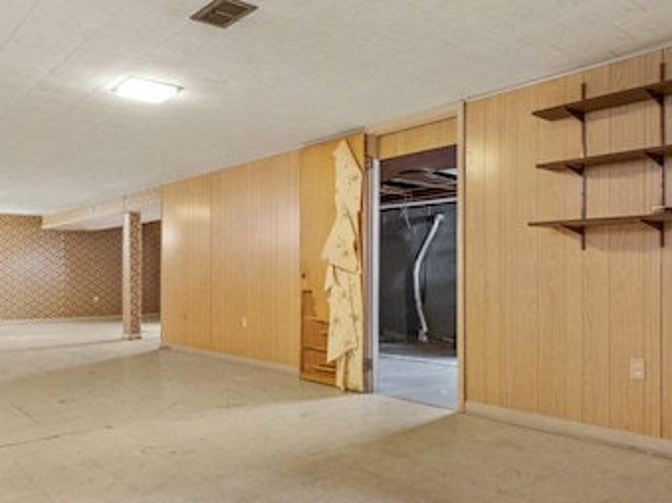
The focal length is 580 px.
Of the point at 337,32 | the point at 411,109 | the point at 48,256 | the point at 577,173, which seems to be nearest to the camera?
the point at 337,32

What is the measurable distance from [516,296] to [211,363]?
425cm

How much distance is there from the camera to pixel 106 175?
8.18m

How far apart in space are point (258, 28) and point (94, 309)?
1248cm

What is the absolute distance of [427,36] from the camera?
364 centimetres

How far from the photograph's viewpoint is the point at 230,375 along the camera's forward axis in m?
6.46

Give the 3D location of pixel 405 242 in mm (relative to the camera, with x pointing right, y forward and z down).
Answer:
(1136, 9968, -127)

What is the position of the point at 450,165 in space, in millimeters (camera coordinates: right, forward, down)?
(1250, 6655, -937)

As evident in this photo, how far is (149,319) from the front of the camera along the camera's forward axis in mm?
14573

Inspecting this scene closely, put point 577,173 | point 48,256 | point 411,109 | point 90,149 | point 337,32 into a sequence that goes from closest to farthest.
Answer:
point 337,32 < point 577,173 < point 411,109 < point 90,149 < point 48,256

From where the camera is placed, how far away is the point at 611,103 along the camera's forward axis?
4.03 m

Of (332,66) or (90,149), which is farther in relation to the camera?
(90,149)

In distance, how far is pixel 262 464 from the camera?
3.35 m

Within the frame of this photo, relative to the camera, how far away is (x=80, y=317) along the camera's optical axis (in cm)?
1393

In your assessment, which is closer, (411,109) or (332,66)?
(332,66)

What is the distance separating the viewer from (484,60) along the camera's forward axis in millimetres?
4048

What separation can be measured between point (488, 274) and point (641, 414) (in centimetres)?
145

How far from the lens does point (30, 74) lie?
4097mm

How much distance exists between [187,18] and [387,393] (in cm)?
375

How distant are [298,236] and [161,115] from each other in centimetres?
201

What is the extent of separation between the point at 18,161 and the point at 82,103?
290 centimetres

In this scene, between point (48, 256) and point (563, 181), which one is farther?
point (48, 256)

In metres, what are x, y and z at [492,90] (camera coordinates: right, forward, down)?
(1.18, 4.67, -1.22)
